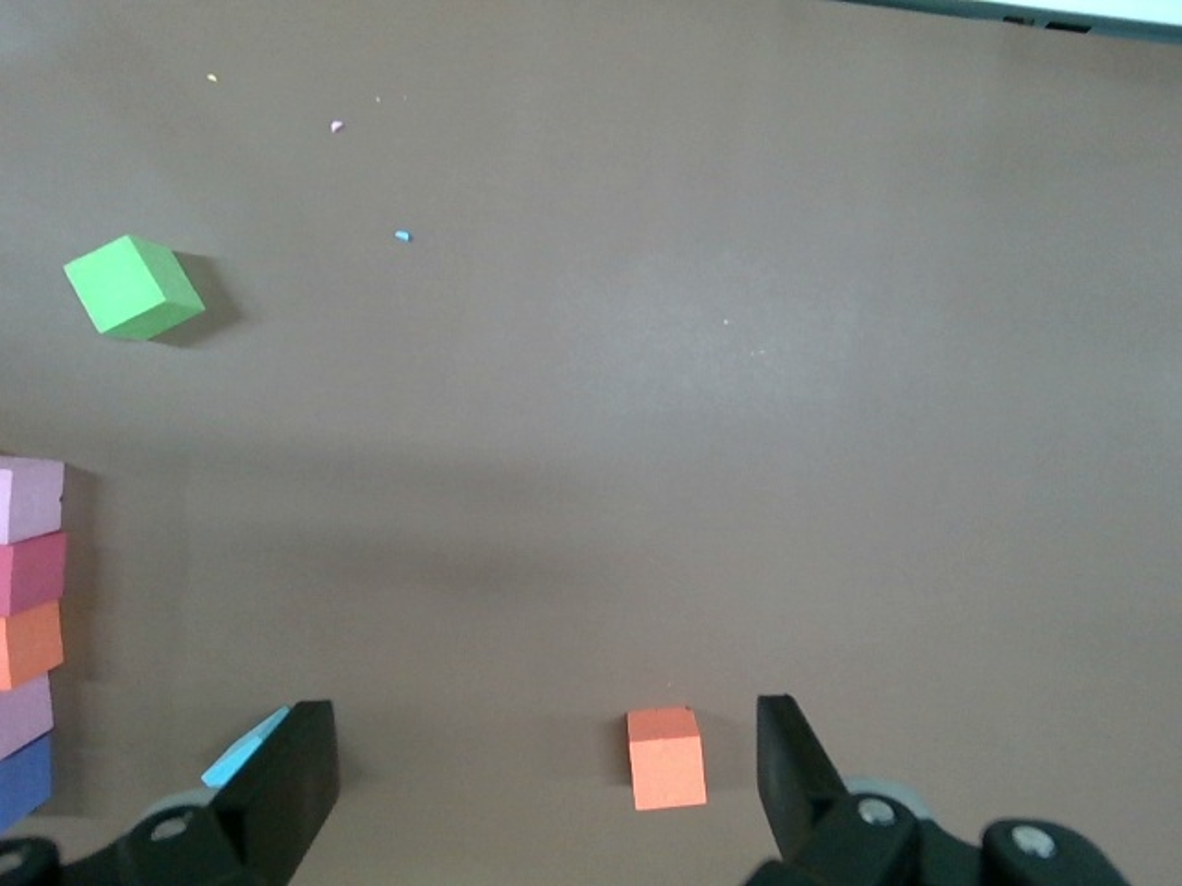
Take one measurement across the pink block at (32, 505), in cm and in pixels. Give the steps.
Physical size ≈ 6.4 cm
Edges: (32, 460), (32, 536)
Apparent size = 536 - 460 = 76 px
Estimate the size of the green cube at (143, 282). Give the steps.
Physical size ≈ 7.9 cm
Edges: (87, 313), (178, 264)
Apparent size = √((178 - 87)² + (313 - 264)²) = 103 px
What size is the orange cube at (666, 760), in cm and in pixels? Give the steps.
Physical size ≈ 7.9 cm
Edges: (662, 710), (671, 807)
Apparent size = √((671 - 662)² + (807 - 710)²) = 97 px
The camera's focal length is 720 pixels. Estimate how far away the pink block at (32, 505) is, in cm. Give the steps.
Distance from the camera = focal length · physical size / apparent size = 720 · 6.4 / 76 = 60.6 cm
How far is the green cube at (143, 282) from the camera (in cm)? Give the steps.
Distance from the camera = focal length · physical size / apparent size = 720 · 7.9 / 103 = 55.2 cm
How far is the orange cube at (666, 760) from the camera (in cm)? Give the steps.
Distance from the camera = focal length · physical size / apparent size = 720 · 7.9 / 97 = 58.6 cm
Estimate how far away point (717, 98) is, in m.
0.61
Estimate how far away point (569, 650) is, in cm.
64.3
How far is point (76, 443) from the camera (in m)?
0.63
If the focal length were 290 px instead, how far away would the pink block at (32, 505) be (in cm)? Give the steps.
Distance from the camera = focal length · physical size / apparent size = 290 · 6.4 / 76 = 24.4 cm
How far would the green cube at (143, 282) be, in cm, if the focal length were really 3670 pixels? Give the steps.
Distance from the camera = focal length · physical size / apparent size = 3670 · 7.9 / 103 = 281.5 cm
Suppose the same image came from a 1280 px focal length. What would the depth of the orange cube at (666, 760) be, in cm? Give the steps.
Distance from the camera = focal length · physical size / apparent size = 1280 · 7.9 / 97 = 104.2 cm
